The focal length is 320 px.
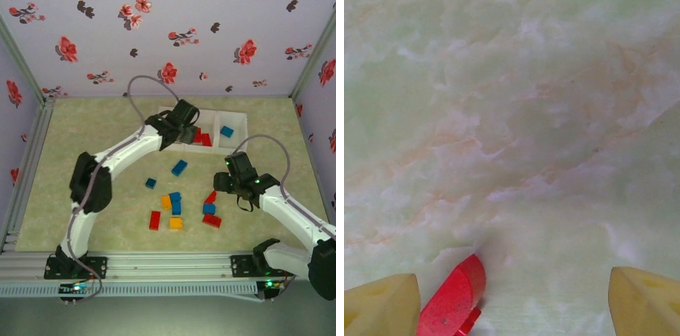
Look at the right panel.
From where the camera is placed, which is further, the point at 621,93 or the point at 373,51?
the point at 373,51

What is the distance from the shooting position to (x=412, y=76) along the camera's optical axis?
200 millimetres

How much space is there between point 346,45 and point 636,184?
202mm

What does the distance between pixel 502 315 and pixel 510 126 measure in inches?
4.17

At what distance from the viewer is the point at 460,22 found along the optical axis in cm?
19.9

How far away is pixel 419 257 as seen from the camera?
189 mm

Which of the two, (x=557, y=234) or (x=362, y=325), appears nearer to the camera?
(x=362, y=325)

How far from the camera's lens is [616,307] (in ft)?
0.292

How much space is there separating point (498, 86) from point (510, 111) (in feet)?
0.056

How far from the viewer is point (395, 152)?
0.647 feet

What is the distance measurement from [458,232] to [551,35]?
12.8 cm

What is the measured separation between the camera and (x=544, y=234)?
0.181 metres

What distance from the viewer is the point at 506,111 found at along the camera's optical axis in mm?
190

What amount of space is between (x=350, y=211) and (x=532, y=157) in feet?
0.385

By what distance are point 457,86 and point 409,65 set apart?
35 mm

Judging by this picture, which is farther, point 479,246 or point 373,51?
point 373,51

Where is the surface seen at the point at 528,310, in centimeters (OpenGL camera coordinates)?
(0.9, -7.8, -17.8)

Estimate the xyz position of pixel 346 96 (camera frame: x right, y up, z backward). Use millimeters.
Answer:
(-108, 46, -205)

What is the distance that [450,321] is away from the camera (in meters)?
0.152

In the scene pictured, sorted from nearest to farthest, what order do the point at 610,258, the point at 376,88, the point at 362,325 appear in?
the point at 362,325 → the point at 610,258 → the point at 376,88

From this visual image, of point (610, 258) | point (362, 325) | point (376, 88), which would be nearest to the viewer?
point (362, 325)

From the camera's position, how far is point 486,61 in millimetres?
194

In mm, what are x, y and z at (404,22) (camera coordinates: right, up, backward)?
(-70, 94, -204)
